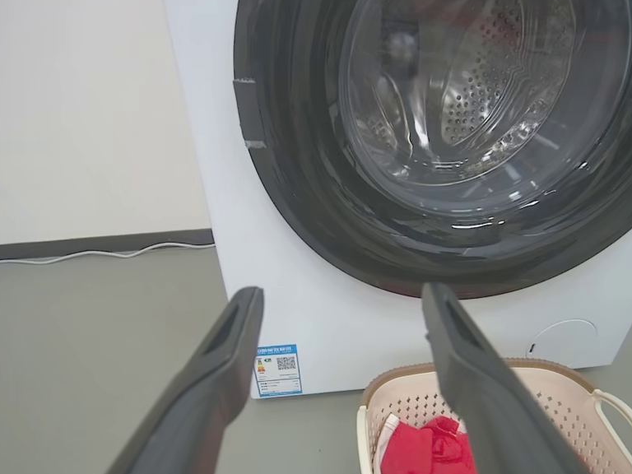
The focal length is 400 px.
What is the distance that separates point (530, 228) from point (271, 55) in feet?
1.098

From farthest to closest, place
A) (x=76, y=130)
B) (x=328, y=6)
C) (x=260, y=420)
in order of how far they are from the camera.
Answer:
(x=76, y=130), (x=260, y=420), (x=328, y=6)

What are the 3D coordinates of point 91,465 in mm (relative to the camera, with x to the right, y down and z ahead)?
(-303, 308, 539)

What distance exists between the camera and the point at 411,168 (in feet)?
1.481

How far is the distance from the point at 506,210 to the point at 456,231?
0.065m

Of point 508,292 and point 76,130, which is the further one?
point 76,130

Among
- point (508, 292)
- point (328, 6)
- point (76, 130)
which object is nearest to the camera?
point (328, 6)

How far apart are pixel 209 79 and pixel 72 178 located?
65.8 cm

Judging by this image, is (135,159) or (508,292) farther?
(135,159)

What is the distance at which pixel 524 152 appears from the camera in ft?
1.469

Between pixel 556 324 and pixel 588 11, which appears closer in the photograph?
pixel 588 11

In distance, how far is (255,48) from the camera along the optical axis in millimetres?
349

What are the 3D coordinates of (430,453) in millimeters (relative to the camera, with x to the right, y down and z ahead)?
(143, 271, 478)

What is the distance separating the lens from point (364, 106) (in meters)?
0.417

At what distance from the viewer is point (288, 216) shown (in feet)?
1.434

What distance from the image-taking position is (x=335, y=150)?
41.6 centimetres

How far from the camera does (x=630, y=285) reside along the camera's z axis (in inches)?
20.78

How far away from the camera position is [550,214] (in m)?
0.452

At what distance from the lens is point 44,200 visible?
924 millimetres

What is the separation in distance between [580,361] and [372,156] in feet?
1.596

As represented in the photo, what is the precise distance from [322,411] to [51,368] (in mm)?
475

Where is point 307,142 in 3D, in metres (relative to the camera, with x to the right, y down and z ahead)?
(-0.008, -0.090, 0.402)

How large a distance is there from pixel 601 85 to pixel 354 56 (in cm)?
26.0
